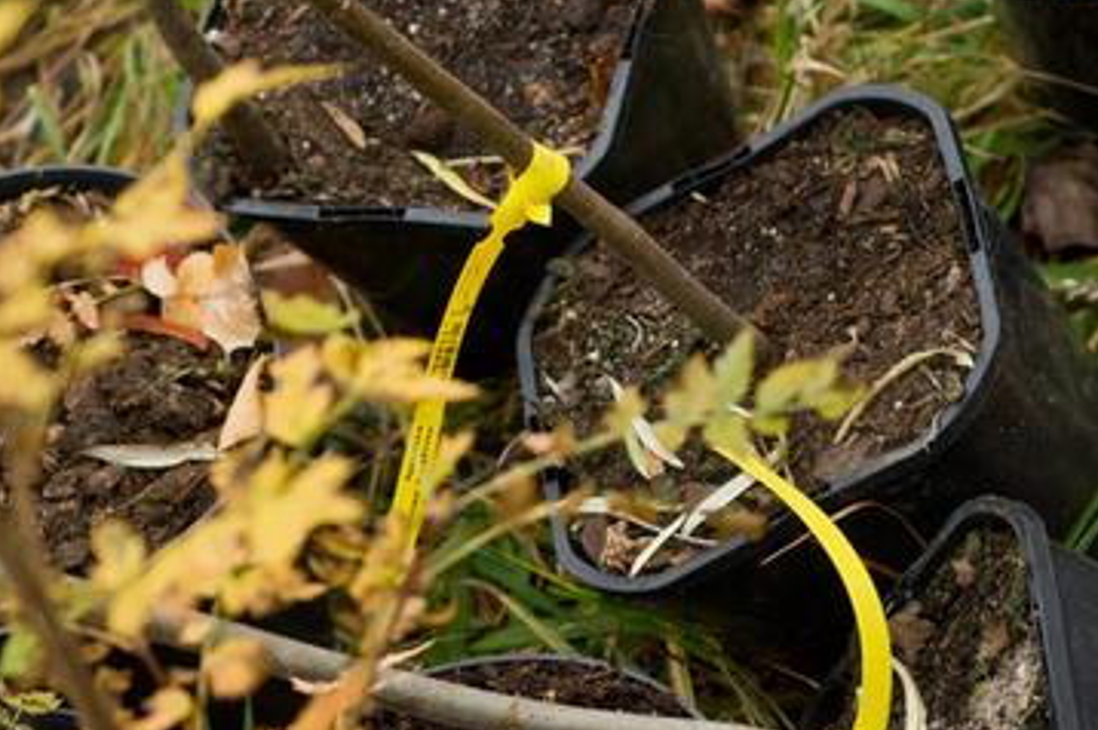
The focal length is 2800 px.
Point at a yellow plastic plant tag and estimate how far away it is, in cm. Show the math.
Pixel: (458, 320)
Opposite edges: (391, 513), (541, 145)
Span in pixels = sqrt((541 - 391)^2 + (513 - 145)^2) = 397 px
Real span: about 13.1 cm
Distance = focal length * real span / span in pixels = 2800 * 13.1 / 397 = 92.4 cm
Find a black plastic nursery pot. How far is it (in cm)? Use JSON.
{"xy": [958, 449], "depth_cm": 97.8}
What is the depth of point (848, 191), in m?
1.079
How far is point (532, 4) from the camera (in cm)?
121.7
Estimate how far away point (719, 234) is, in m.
1.101
